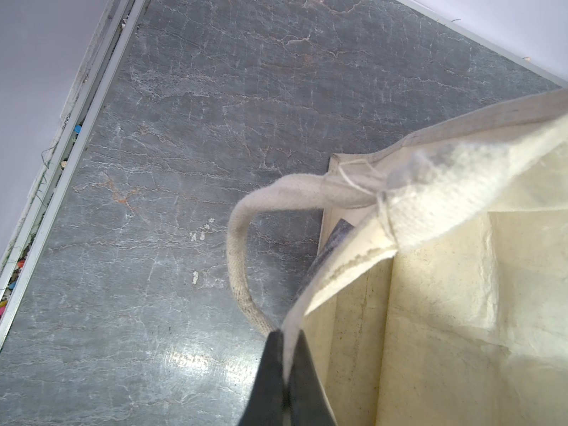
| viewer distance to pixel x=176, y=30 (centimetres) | 31.7 |
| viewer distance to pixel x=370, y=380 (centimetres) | 29.9 |
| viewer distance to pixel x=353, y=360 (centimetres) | 30.2 |
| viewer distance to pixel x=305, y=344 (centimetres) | 8.4 |
